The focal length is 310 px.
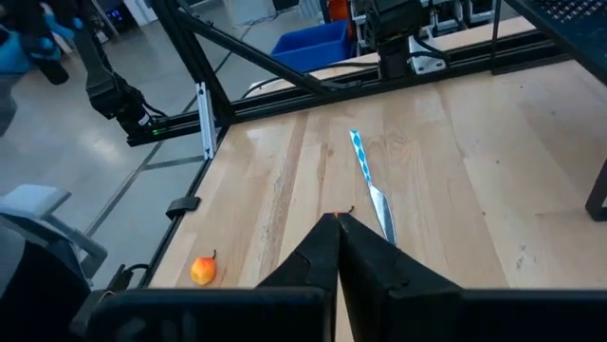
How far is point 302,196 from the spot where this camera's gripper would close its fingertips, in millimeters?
330

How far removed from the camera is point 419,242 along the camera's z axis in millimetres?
330

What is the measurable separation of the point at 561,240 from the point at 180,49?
617mm

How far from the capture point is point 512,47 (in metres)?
0.52

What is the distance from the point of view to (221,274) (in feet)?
1.25

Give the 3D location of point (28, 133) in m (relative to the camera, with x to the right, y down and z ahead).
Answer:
(-3.585, -0.493, 3.912)

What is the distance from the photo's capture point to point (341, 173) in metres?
0.45

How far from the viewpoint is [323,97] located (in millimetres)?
594

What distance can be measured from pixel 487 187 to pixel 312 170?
23.4cm

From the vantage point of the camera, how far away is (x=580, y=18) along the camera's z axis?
29.8 cm

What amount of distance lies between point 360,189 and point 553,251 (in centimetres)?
21.0

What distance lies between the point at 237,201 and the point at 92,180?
2.62 metres

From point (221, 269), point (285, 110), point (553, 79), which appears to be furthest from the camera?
point (285, 110)

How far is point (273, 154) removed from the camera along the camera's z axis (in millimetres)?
536

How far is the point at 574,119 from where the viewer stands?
0.39 meters

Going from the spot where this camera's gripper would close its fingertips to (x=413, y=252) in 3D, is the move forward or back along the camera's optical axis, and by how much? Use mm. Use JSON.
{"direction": "forward", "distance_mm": 215}

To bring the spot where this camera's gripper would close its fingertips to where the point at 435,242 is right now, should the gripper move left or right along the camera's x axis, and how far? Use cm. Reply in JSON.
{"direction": "right", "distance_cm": 12.9}

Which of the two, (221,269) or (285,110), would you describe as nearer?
(221,269)

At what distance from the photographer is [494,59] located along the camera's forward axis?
504mm

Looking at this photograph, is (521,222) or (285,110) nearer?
(521,222)

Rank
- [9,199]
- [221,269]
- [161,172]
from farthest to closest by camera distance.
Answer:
[161,172], [9,199], [221,269]

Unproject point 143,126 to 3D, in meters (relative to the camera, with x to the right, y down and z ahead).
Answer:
(-0.383, -0.106, 0.721)

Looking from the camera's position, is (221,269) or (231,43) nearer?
(221,269)

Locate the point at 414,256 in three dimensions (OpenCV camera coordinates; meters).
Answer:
(0.116, 0.089, 0.320)

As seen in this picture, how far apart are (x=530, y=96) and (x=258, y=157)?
1.423 feet

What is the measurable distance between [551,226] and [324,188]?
257 millimetres

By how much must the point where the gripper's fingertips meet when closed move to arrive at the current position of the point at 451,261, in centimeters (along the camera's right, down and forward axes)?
(13.7, 7.2, 19.5)
